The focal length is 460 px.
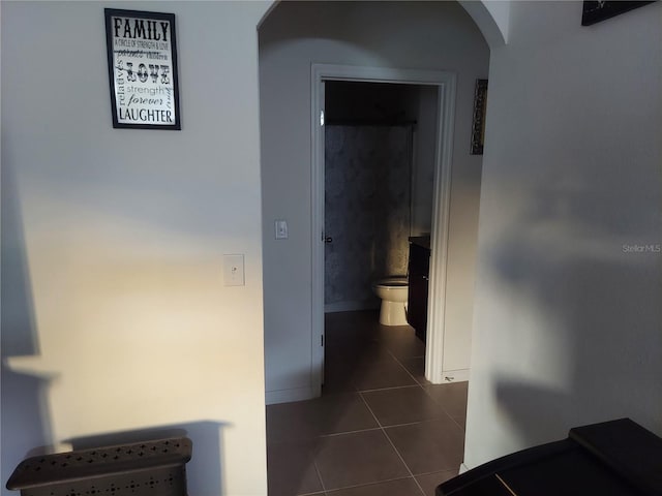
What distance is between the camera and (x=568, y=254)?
147cm

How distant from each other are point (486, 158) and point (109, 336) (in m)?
1.58

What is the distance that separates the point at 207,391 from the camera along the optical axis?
1681 millimetres

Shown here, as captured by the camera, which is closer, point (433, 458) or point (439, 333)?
point (433, 458)

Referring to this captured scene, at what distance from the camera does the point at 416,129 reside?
4.26 m

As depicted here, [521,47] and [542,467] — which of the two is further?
[521,47]

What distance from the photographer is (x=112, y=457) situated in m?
1.49

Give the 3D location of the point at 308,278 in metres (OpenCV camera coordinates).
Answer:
(-0.14, 0.19, 2.83)

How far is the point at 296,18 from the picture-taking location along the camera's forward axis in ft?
8.39

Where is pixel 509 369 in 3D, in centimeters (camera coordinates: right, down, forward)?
(70, 47, 178)

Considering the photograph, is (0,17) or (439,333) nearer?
(0,17)

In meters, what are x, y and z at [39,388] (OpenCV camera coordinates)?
(-0.98, 0.47, 1.54)

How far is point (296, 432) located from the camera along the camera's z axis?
2.60 metres

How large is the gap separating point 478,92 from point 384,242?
2.06 m

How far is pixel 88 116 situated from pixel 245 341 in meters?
0.91

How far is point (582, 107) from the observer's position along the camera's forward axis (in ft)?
4.56

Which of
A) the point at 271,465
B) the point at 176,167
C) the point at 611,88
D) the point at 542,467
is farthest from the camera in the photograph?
the point at 271,465

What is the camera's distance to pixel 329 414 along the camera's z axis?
9.16 ft

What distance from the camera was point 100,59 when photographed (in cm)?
141

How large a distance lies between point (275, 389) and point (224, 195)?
1.72 metres

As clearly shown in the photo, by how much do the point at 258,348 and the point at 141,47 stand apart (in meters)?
1.08

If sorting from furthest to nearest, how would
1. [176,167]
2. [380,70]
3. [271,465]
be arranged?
[380,70] > [271,465] > [176,167]

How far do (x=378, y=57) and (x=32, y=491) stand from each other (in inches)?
102
